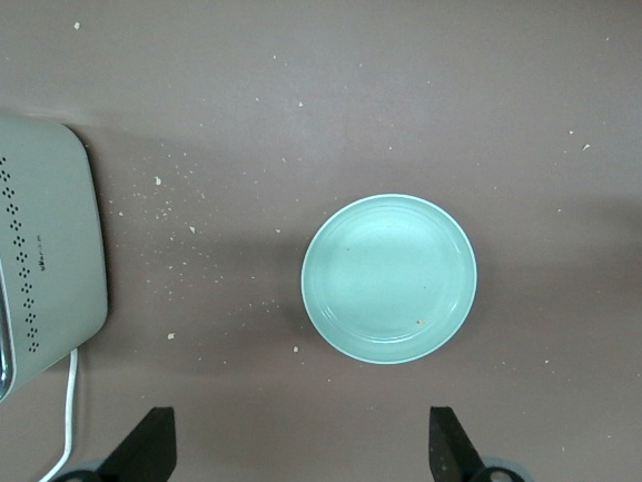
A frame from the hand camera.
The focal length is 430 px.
What distance is there between the mint-green plate at (388, 278) and the toaster at (38, 261)?
1) 25 centimetres
2) 35 centimetres
Answer: 2
Depth-wise, the toaster at (38, 261) or the mint-green plate at (388, 278): which comes first?
1) the toaster
2) the mint-green plate
Answer: 1
At what distance from the camera does point (197, 165) appear?
1) 98 centimetres
2) 197 centimetres
3) 49 centimetres
Answer: 3
How far is point (197, 165) from point (235, 244)?
1) 17 centimetres
2) 10 centimetres
Answer: 2
What's the depth of point (235, 244) in this frame?
1) 31 centimetres
2) 50 centimetres
Answer: 2
distance camera point (230, 288)
1) 51 centimetres
2) 22 centimetres
3) 34 centimetres
Answer: 1
What distance is there between point (424, 208) and point (230, 288)?
1) 17 centimetres
2) 34 centimetres
3) 12 centimetres
4) 24 centimetres
Answer: 4
